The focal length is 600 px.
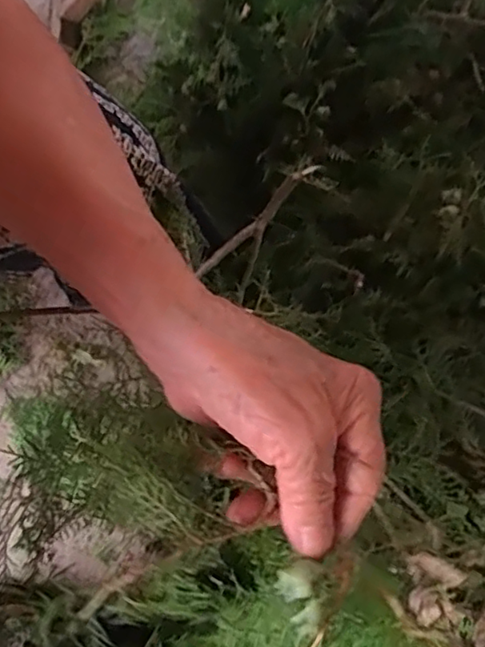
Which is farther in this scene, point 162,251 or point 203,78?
point 203,78

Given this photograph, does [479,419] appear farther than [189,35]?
No

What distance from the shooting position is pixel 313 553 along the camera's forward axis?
0.831 ft

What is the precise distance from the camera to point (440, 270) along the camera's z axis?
54.2 centimetres

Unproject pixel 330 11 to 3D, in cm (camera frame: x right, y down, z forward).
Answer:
(10.1, -36.0, 70.1)

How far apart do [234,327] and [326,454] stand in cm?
6.3

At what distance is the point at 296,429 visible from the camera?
0.758 ft

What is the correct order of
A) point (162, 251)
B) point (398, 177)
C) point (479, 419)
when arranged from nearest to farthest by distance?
point (162, 251), point (479, 419), point (398, 177)

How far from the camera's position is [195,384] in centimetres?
24.6

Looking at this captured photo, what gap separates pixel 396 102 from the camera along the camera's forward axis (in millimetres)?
687

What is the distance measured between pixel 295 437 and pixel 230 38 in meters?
0.652

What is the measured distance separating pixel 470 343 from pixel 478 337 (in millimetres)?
12

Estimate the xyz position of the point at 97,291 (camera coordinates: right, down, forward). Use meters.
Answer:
(-0.065, -0.015, 0.268)

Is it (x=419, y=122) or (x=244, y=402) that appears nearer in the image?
(x=244, y=402)

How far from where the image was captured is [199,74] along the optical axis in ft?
2.544

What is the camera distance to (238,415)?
23.8 centimetres

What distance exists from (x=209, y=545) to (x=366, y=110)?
58.0 centimetres

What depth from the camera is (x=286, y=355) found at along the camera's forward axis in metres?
0.244

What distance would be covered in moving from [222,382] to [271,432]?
0.090 feet

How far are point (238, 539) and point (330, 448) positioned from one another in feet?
0.178

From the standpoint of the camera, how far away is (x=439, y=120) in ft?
2.206

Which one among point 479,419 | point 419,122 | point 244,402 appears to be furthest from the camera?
point 419,122

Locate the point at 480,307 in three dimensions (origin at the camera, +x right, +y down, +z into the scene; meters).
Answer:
(0.218, -0.014, 0.563)
